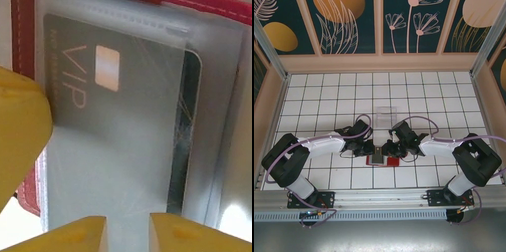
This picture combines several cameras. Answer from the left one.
the spot at pixel (178, 209) distance from lens: 10.9 centimetres
camera-to-grey credit card at (110, 114) distance: 11.3 centimetres
depth of the spot at pixel (38, 138): 11.9 centimetres
depth gap the spot at pixel (28, 160) vs the spot at pixel (56, 238): 3.6 centimetres
